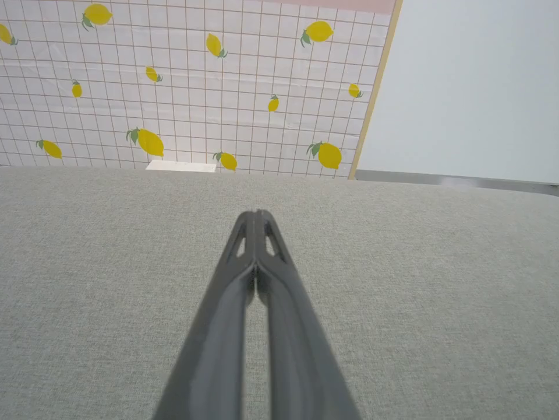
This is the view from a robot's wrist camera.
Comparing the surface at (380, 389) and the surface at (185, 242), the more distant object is the surface at (185, 242).
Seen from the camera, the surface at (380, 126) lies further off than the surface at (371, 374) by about 34.6 inches.
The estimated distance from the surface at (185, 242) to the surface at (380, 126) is 38.6 inches.
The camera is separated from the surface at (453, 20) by 36.0 inches.
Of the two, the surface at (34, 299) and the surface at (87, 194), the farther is the surface at (87, 194).
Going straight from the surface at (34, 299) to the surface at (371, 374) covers 10.3 inches.
